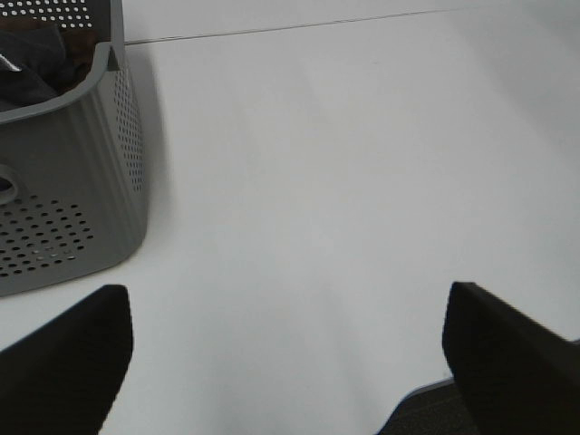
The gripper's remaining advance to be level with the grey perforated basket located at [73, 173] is 20.1 centimetres.
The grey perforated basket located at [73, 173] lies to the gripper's left.
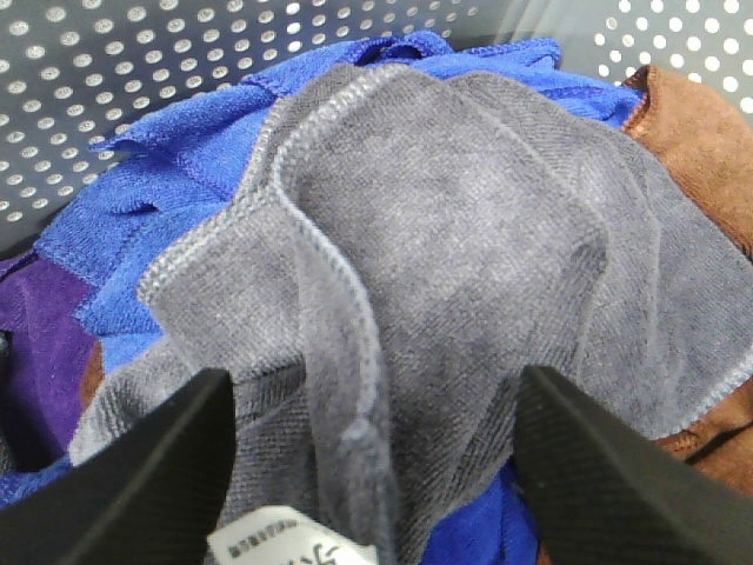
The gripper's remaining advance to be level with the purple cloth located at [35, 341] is 9.6 centimetres.
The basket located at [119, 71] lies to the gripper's left.
